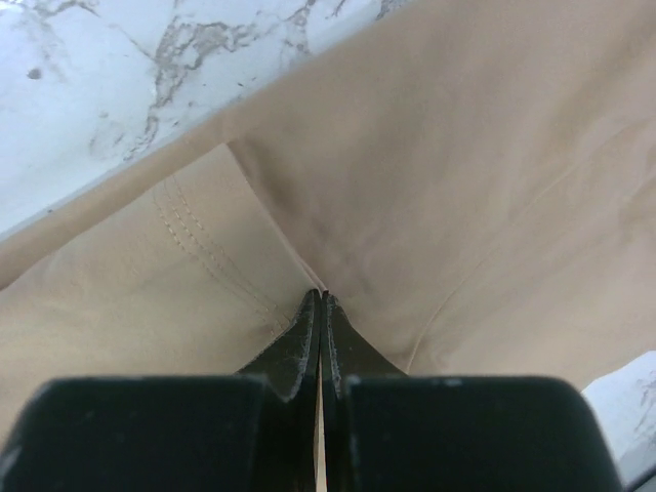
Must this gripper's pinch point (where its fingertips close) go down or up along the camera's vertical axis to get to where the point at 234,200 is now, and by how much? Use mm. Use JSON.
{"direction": "up", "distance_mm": 36}

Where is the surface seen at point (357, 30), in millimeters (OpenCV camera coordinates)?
(10, -69, 126)

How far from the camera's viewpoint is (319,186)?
13.9cm

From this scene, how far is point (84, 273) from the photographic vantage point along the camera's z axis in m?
0.122

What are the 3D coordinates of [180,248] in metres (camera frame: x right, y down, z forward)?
(-0.047, 0.000, 0.129)

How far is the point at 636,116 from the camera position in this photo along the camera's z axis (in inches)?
6.70

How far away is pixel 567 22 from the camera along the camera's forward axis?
14.4 cm

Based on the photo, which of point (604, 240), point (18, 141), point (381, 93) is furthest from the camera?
point (604, 240)

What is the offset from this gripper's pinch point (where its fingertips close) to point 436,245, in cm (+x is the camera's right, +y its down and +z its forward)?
(4.7, -2.1, 1.4)

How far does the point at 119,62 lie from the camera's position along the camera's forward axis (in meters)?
0.109

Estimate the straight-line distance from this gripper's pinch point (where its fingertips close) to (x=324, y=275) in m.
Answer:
0.011

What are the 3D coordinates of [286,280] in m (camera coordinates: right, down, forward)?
(-0.014, 0.012, 0.146)

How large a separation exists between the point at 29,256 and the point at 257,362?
0.086m

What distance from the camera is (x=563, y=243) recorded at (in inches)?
7.32

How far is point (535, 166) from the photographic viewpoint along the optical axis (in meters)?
0.165

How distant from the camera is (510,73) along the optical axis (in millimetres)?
146

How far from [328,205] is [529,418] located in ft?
0.380

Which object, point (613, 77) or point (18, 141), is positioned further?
point (613, 77)

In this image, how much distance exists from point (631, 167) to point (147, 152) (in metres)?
0.203

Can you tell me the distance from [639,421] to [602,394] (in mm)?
71

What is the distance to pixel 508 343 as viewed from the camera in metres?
0.200

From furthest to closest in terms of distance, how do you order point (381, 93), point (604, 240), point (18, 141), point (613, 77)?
point (604, 240) → point (613, 77) → point (381, 93) → point (18, 141)

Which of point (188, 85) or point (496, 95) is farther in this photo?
point (496, 95)

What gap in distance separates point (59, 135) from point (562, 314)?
0.228 metres

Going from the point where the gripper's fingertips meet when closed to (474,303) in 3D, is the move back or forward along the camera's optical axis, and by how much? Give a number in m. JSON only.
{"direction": "forward", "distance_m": 0.032}

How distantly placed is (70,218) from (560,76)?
18.0 cm

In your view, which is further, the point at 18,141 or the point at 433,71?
the point at 433,71
